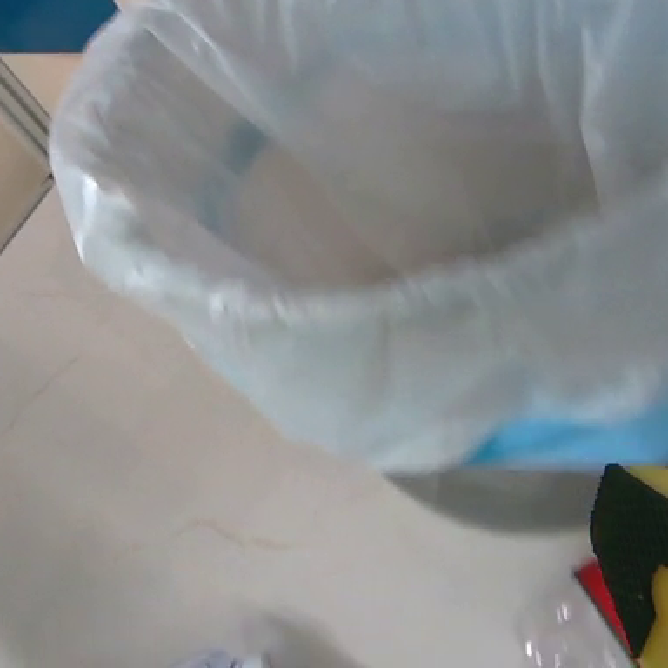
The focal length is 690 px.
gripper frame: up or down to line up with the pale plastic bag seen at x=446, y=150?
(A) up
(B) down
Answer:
B
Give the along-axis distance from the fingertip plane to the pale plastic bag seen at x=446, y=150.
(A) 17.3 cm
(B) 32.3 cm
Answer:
B
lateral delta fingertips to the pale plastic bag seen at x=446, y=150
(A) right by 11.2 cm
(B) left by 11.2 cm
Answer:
A
